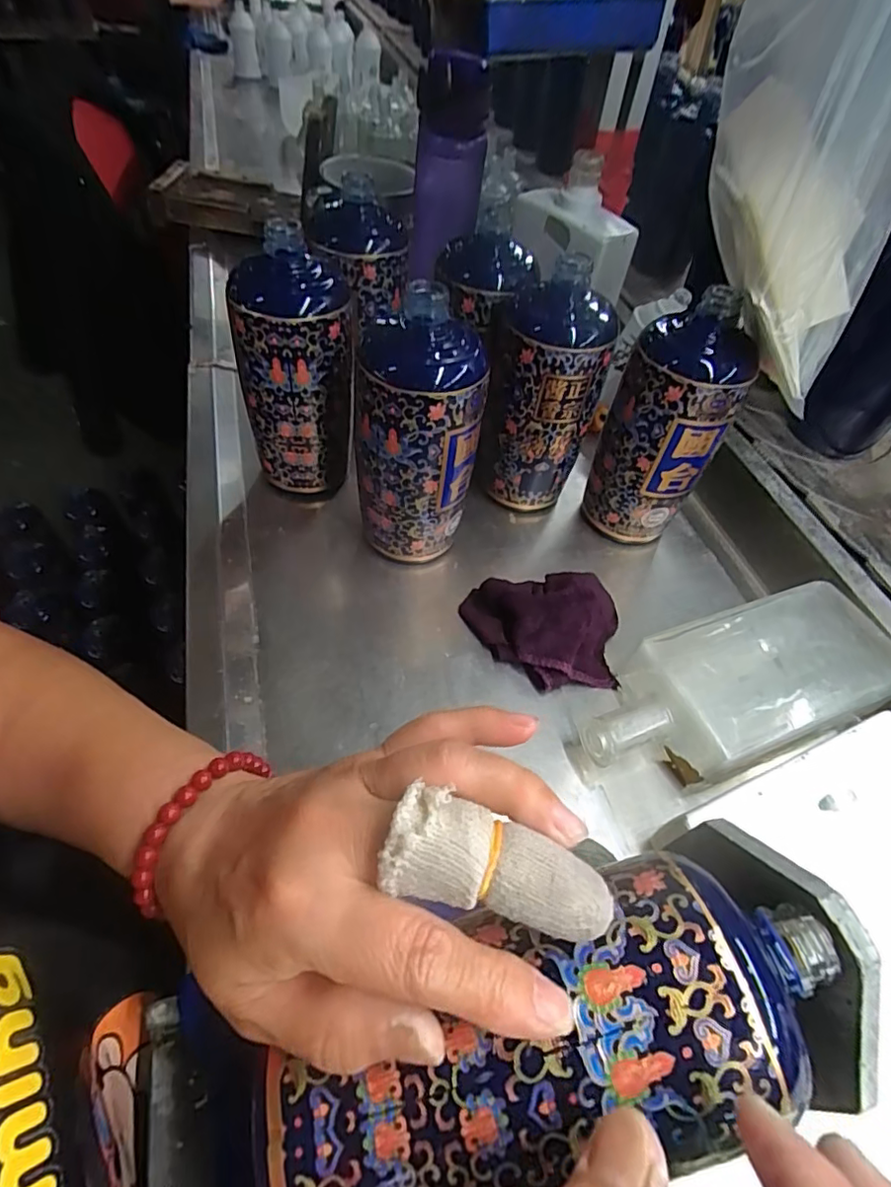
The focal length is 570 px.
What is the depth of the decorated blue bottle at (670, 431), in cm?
42.9
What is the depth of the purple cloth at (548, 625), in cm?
39.3
